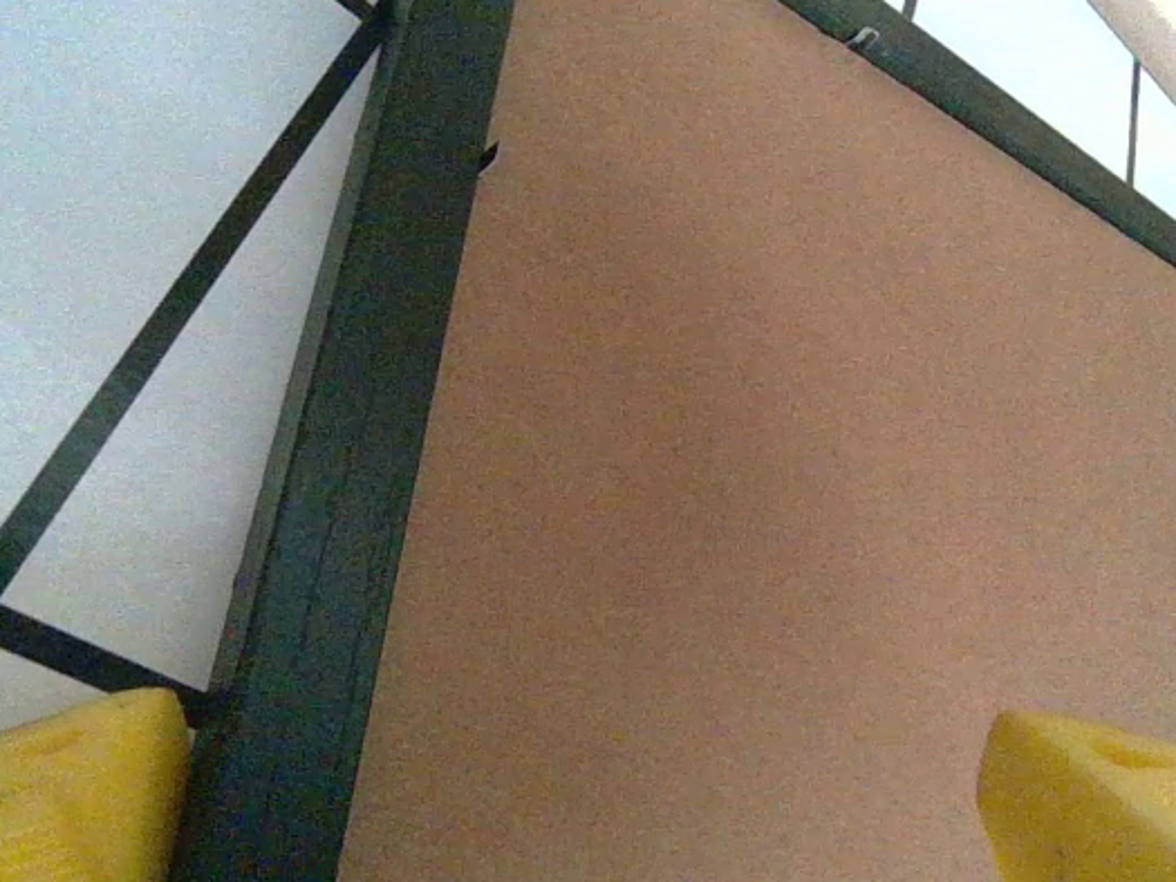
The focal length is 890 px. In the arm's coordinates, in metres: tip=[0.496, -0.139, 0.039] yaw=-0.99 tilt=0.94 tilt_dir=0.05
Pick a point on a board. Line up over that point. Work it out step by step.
Board: pixel (809, 448)
Spot straight below the gripper: (468, 745)
Error right in the picture ≈ 0.065 m
Error up in the picture ≈ 0.050 m
Picture right, in the arm's axes = (cos(yaw), sin(yaw)) = (cos(-0.99), sin(-0.99)) = (0.549, -0.836)
Picture up, in the arm's axes = (-sin(yaw), cos(yaw)) = (0.836, 0.549)
Move = error right × picture right + error up × picture up = 0.065 × (0.549, -0.836) + 0.050 × (0.836, 0.549) = (0.077, -0.027) m
Goal = tip + move = (0.496, -0.139) + (0.077, -0.027) = (0.573, -0.166) m
Length of the move = √(0.077² + (-0.027)²) = 0.082 m
Lined up to begin with (within 0.02 m)? 0.082 ≥ 0.02, so no
